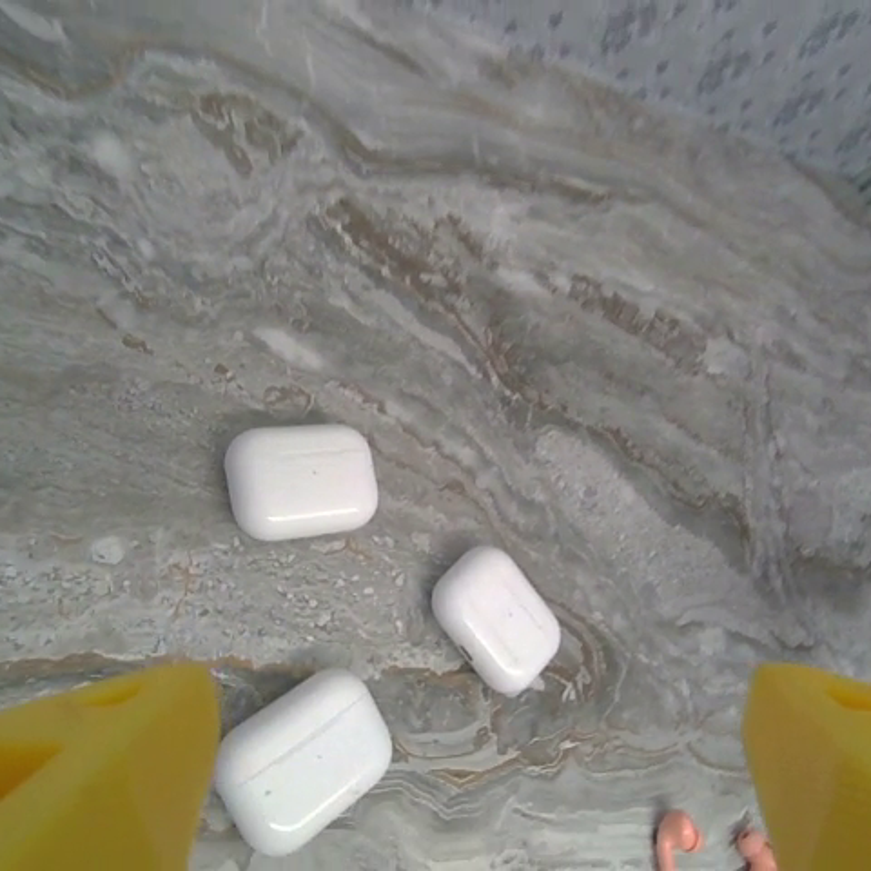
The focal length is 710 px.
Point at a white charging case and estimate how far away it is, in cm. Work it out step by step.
Position in the image: (293, 766)
Endpoints: (231, 812), (378, 712)
Size in the image = √((378 − 231)² + (812 − 712)²) = 178 px
Physical size ≈ 5.7 cm
Distance from the camera = focal length × physical size ÷ size in the image = 710 × 5.7 ÷ 178 = 22.7 cm
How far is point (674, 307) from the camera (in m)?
0.492
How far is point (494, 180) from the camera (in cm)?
43.6
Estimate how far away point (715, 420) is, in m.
0.470
